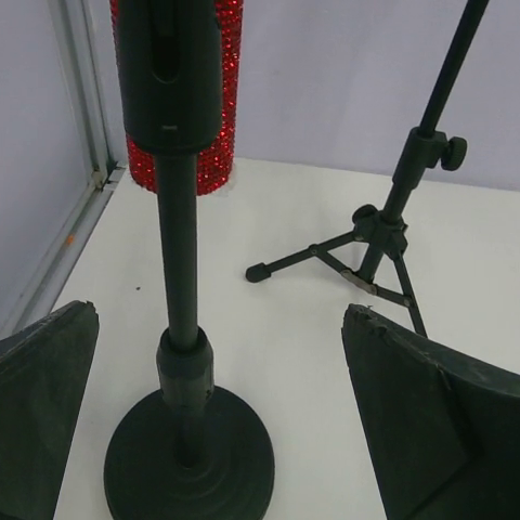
Q1. Imagine showing someone this image flipped left-to-right; which object would they see farther right, the tripod @ (378, 228) or the red glitter microphone @ (215, 161)?
A1. the red glitter microphone

Q2. Would the red glitter microphone @ (215, 161) lead if the red glitter microphone @ (215, 161) and the tripod @ (378, 228) got reeled in toward the camera together?
A2. yes

Q3. Tracing a straight line with your finger from the red glitter microphone @ (215, 161) toward the tripod @ (378, 228), do you move left or right?
A3. right

Q4. To focus on the red glitter microphone @ (215, 161) instead of the tripod @ (378, 228), should a photographer set the lens farther or nearer?
A4. nearer

